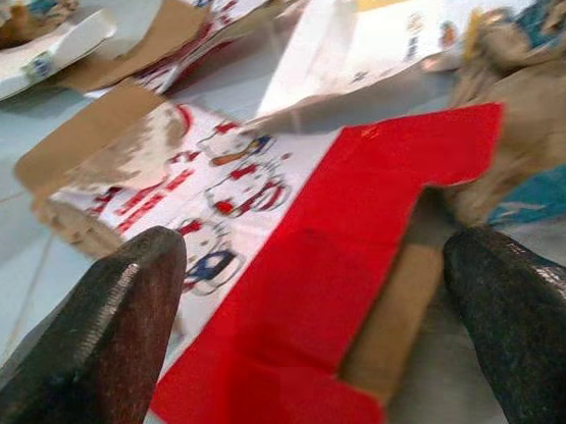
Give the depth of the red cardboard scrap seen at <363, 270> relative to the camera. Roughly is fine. approximately 9 cm
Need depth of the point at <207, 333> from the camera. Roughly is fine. approximately 10 cm
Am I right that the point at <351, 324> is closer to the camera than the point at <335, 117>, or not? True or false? true
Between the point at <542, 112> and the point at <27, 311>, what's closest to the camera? the point at <542, 112>
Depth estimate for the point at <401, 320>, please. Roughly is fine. approximately 9 cm
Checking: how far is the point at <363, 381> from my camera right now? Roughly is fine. approximately 8 cm
